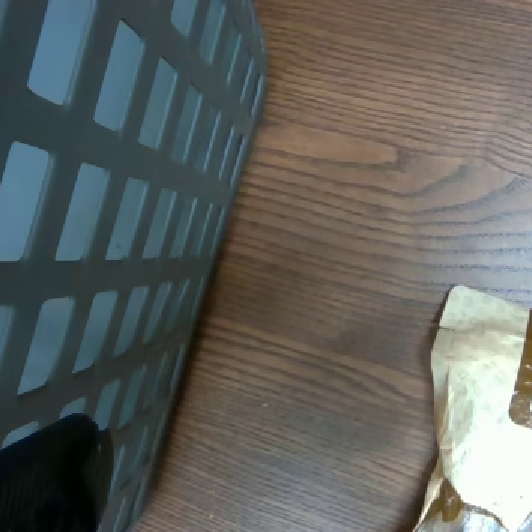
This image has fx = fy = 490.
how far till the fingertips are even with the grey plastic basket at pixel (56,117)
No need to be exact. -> about 0.06 metres
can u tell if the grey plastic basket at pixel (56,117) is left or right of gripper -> left
